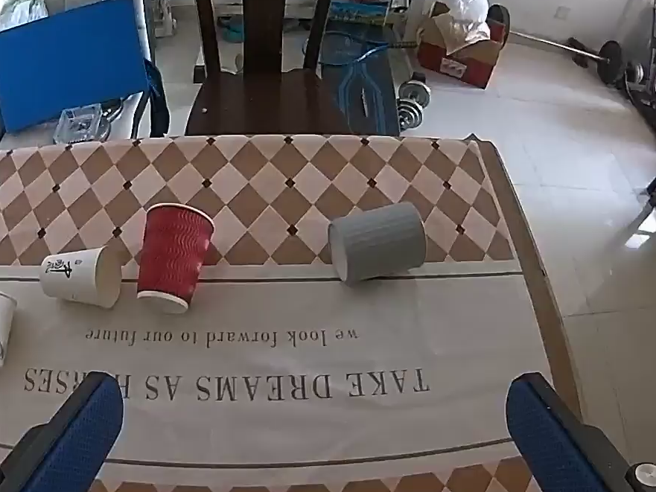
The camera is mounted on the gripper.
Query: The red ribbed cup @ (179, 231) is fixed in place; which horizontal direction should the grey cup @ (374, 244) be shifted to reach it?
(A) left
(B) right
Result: (A)
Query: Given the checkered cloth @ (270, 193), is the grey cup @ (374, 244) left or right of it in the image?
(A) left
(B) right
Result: (B)
